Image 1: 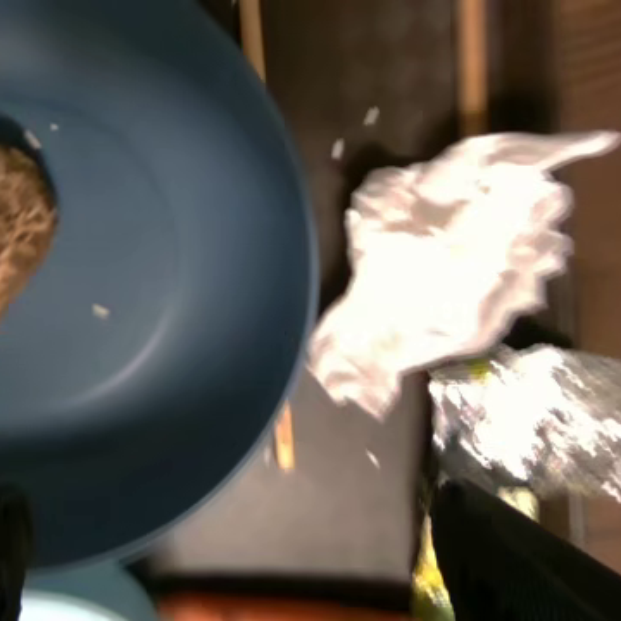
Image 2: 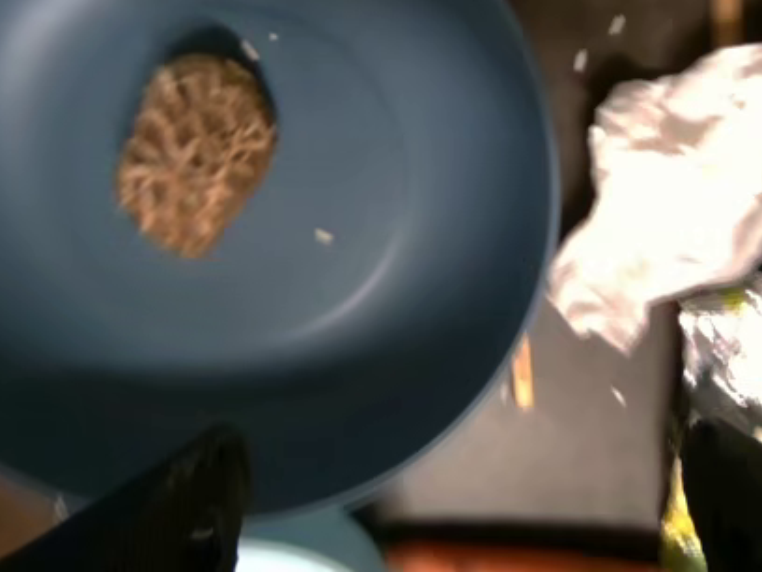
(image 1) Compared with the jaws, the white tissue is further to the right in the image.
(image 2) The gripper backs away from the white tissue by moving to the left.
